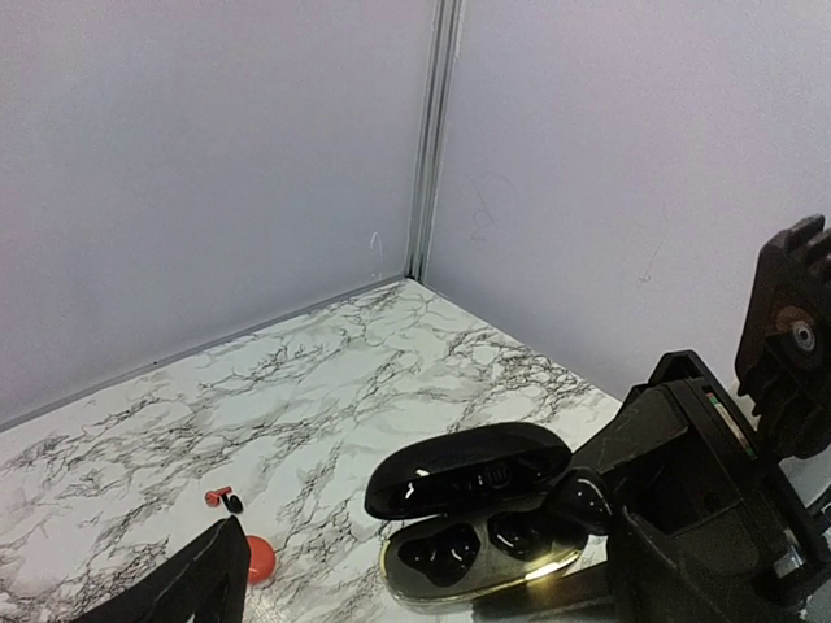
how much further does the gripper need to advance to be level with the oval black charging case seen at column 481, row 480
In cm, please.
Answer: 1.7 cm
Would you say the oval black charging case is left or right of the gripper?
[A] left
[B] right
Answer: B
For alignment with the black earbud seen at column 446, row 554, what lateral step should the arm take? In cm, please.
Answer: right: 0.5 cm
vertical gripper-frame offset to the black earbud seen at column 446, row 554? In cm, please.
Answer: down: 0.6 cm
